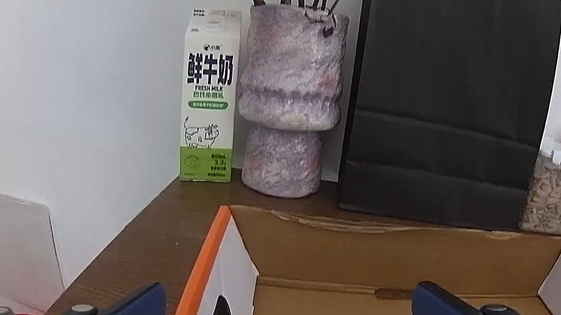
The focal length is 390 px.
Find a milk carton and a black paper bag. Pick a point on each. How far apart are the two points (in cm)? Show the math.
Milk carton: at (213, 35), depth ≈ 45.5 cm
Black paper bag: at (452, 84), depth ≈ 42.7 cm
Gap in the image plane ≈ 30.0 cm
Depth gap = 45.5 - 42.7 = 2.8 cm
Straight-line distance = √(gap in the image plane² + depth gap²) = √(30.0² + 2.8²) = 30.1 cm
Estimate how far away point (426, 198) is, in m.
0.47
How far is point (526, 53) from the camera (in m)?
0.39
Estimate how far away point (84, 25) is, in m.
0.56
